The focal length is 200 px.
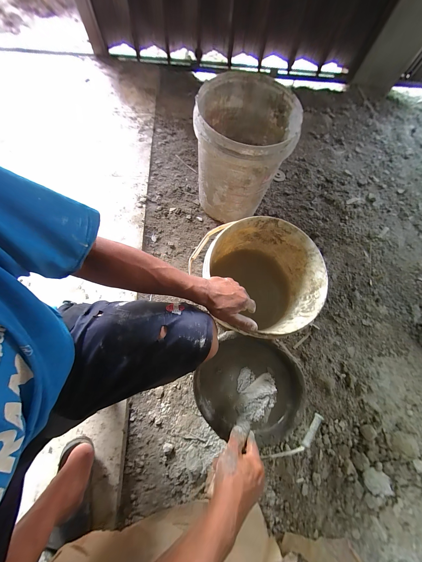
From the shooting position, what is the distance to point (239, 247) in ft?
2.175

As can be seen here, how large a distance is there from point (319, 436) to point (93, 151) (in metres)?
1.432

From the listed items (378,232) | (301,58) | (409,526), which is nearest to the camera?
(409,526)

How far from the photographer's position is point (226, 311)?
403mm

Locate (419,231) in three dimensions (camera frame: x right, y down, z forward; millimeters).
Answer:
(961, -229, 904)

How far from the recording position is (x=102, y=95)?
925 mm

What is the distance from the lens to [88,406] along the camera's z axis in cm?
35.5

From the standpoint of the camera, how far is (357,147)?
1054 millimetres

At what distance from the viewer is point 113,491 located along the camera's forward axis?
56.6 cm

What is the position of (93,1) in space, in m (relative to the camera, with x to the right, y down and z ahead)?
(-0.469, -1.121, 0.784)

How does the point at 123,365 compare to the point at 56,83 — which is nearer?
the point at 123,365

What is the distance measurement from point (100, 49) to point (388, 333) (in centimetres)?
173.7

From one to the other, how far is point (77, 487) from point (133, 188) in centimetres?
97.3

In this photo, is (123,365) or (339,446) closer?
(123,365)

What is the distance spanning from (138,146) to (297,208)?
780 millimetres

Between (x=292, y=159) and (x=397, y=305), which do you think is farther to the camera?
(x=292, y=159)

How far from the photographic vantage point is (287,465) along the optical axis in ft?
2.002

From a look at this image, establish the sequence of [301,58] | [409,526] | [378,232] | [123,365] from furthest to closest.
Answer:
[301,58] > [378,232] > [409,526] > [123,365]

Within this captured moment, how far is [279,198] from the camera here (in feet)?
3.032

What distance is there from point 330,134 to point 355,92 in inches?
13.54

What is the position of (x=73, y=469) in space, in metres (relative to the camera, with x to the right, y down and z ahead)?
(-0.352, 0.483, 0.500)

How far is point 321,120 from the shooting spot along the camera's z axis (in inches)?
41.84

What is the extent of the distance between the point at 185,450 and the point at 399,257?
44.92 inches
